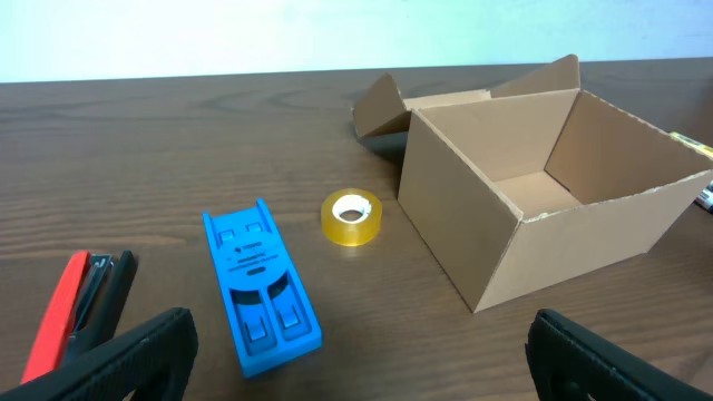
Would a small leftward step of the gripper, as seen by the wrist camera, shrink its side-to-side gap to the blue magnetic whiteboard duster?
A) yes
B) no
A

Relative to the blue magnetic whiteboard duster, which way, left or right in the camera view, is the gripper's sideways misalignment?
A) left
B) right
B

